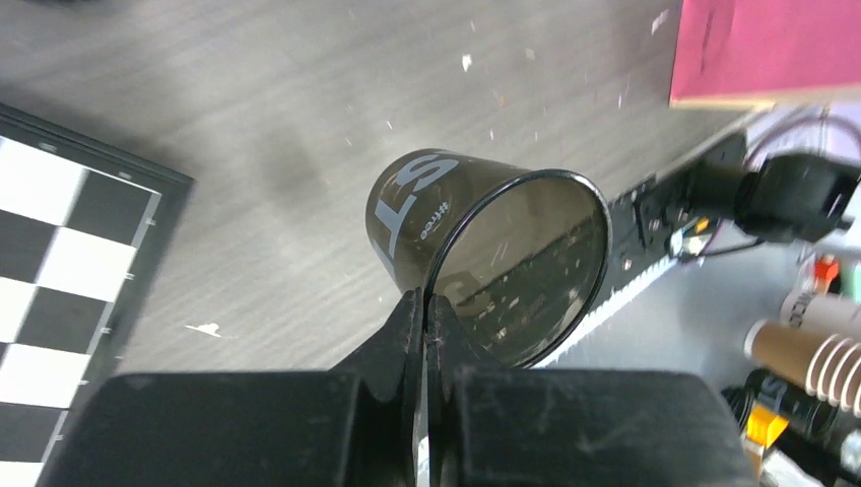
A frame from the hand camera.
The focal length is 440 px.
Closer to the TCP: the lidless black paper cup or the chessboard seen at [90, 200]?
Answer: the lidless black paper cup
